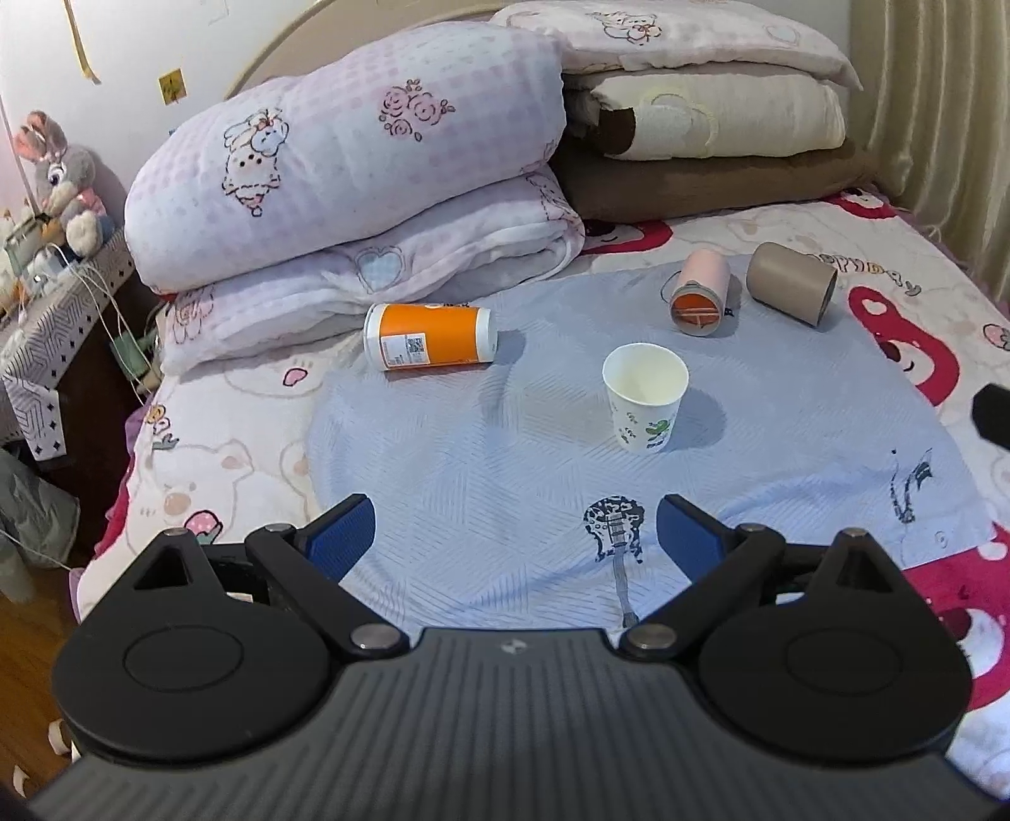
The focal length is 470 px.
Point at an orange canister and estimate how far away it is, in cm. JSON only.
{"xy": [430, 336], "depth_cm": 48.1}
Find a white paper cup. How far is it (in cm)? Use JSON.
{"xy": [646, 396], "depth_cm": 37.5}
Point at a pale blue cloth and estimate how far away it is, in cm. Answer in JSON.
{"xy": [505, 493], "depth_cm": 39.8}
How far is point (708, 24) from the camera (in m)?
0.516
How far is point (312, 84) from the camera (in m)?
0.466
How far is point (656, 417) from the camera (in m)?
0.354
